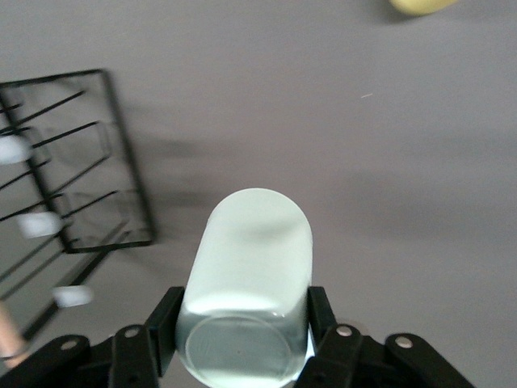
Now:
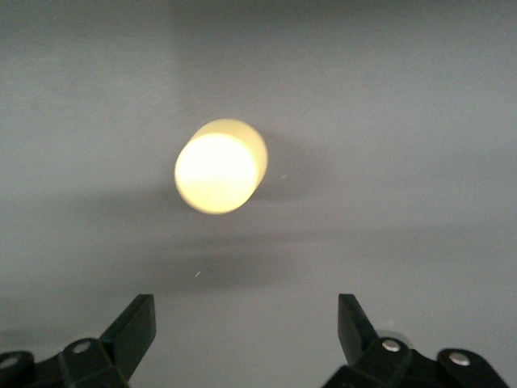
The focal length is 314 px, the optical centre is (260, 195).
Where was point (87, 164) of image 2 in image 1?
out of view
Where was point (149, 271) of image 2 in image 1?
[319, 87]
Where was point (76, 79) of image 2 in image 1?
out of view
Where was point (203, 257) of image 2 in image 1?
[375, 77]
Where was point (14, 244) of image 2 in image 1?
[196, 47]
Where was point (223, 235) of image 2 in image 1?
[400, 55]
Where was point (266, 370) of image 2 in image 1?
[403, 200]
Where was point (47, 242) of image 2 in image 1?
[228, 47]
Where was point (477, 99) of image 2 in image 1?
out of view
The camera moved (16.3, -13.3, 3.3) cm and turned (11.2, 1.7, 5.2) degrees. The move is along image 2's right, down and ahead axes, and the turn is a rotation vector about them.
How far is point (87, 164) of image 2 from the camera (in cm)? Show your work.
Match in image 1: out of view, so can't triangulate
Depth ≈ 29.8 cm
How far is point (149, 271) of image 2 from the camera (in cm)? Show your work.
Match in image 1: (319, 87)
Lens distortion: small
Corrected for the turn = (319, 87) rotated by (-11.2, -1.7, -5.2) degrees = (300, 148)
Parallax in x = 300 − 149 = 151 px
Pixels from centre = 300 − 260 = 40 px
Depth = (focal length × move right − pixels from centre × move ahead) ÷ parallax = (314 × 16.3 − 40 × 3.3) ÷ 151 = (5118.2 − 132) ÷ 151 = 4986.2 ÷ 151 = 33.0 cm
